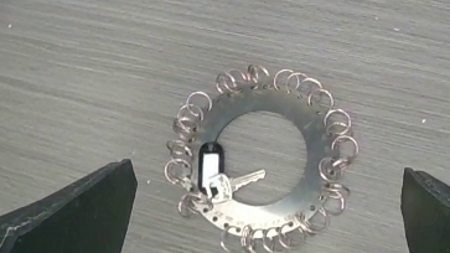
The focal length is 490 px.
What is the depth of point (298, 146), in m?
0.427
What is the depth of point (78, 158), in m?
0.452
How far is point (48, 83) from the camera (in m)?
0.481
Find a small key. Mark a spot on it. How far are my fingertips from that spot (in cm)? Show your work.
Where the fingertips would meet: pixel (264, 180), depth: about 14.9 cm
Small key: pixel (223, 185), depth: about 42.4 cm
Ahead = object depth - fingertip depth = 42.4 - 14.9 = 27.5 cm
Right of the fingertips: about -4.0 cm
Down from the fingertips: about 3.7 cm
Distance = sqrt(ahead^2 + right^2 + down^2) = sqrt(27.5^2 + (-4.0)^2 + 3.7^2) = 28.0 cm
